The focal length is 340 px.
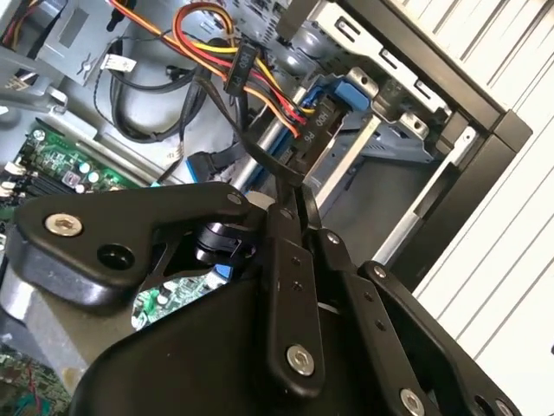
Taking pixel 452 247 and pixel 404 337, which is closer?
pixel 404 337

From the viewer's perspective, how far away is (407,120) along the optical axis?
0.572 feet

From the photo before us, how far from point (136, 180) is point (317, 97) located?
197 millimetres

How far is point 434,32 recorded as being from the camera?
1.066 ft

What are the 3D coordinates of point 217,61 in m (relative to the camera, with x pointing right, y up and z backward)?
(-0.028, 0.069, -0.163)

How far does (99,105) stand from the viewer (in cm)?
29.1

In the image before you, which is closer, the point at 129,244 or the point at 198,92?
the point at 129,244

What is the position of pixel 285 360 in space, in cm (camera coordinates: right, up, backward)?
(0.2, -2.8, -6.2)

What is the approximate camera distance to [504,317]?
1.340 feet

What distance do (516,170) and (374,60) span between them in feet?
1.00

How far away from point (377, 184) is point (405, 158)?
1.95 inches

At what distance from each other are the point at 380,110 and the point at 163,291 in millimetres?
249

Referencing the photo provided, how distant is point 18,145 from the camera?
287 mm

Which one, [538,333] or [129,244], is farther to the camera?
[538,333]

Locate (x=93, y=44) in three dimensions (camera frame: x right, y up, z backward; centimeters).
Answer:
(-12.7, 11.2, -23.4)

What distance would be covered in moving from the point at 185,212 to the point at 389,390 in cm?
6.3

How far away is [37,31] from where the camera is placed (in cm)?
26.9

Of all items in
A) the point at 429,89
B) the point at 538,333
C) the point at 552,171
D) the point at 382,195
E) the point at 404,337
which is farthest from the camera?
the point at 538,333

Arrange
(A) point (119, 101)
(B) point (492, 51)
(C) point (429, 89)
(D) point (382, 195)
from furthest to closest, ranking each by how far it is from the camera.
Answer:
(B) point (492, 51) > (A) point (119, 101) > (D) point (382, 195) > (C) point (429, 89)

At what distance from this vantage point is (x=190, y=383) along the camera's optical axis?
58 millimetres

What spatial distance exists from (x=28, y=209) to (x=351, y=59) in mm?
146

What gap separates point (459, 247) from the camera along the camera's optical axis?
38.0 cm

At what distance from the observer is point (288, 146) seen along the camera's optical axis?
17.4cm
